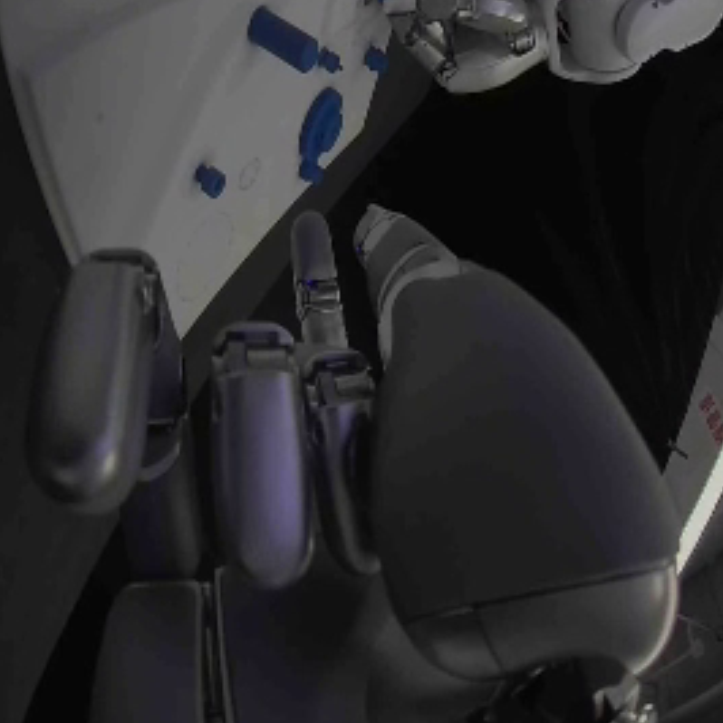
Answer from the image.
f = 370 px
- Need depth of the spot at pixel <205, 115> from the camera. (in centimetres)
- 16 centimetres
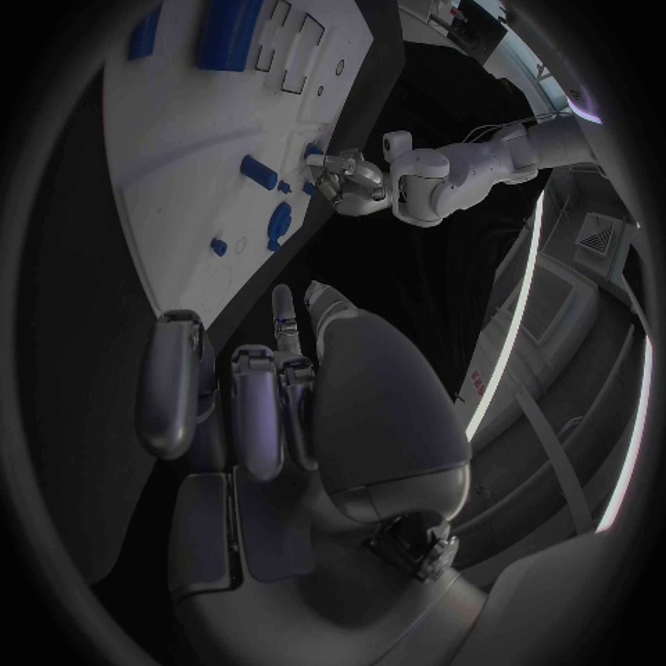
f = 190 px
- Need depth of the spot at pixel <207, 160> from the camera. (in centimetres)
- 10 centimetres
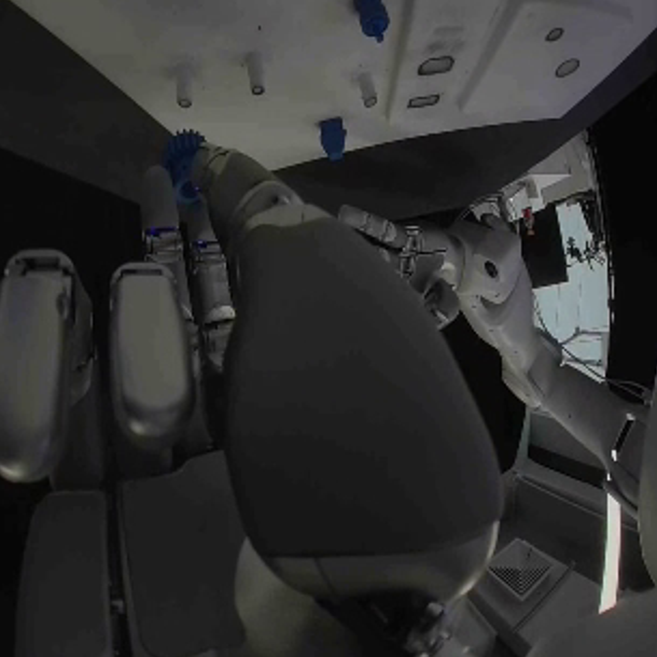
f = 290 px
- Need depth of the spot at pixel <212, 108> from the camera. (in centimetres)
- 16 centimetres
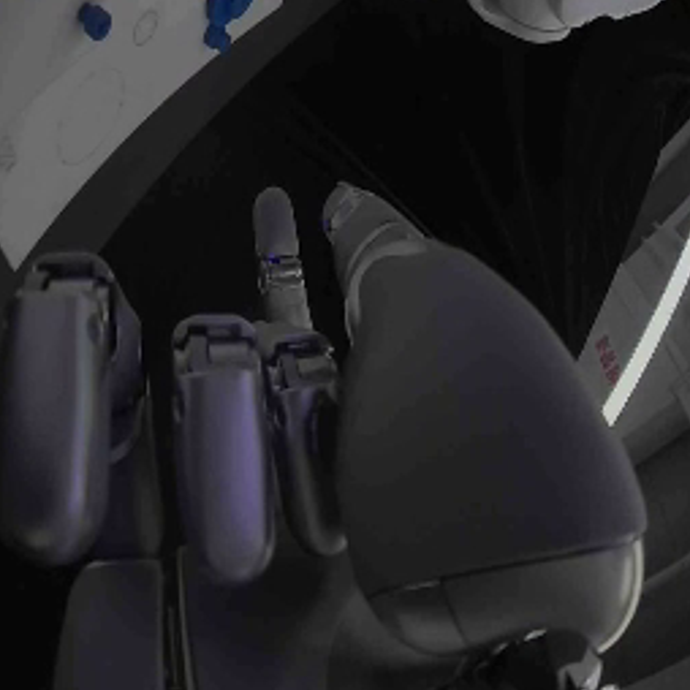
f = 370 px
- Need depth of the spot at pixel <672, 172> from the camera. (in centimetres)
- 192 centimetres
